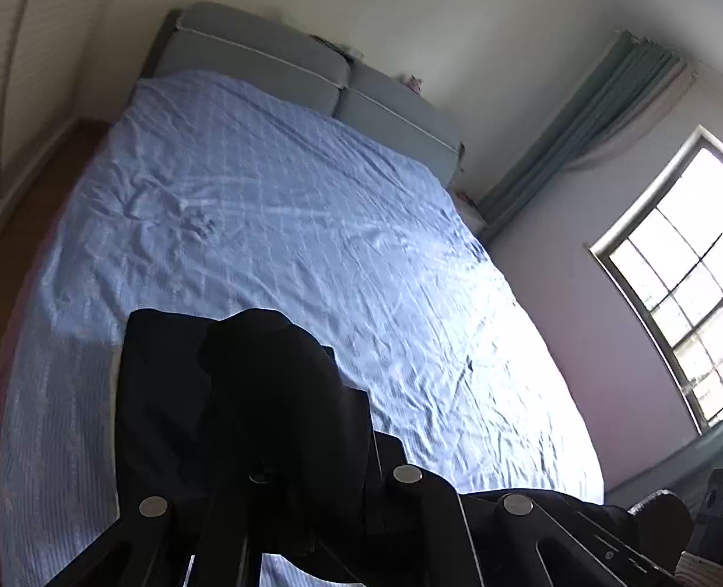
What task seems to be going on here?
Handling black fabric, possibly folding it

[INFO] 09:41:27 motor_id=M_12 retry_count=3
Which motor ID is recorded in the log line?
The motor ID is M_12.

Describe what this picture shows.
A bedroom with a large bed covered in a blue patterned sheet, a grey padded headboard, a window with a curtain, and a dark gripper near some black fabric in the foreground.

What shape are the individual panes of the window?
The window panes are rectangular.

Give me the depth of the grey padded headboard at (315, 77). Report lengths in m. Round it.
Estimated at 1.6 m.

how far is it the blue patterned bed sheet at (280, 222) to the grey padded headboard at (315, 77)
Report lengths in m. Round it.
About 1.1 m apart.

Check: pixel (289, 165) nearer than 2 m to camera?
Yes

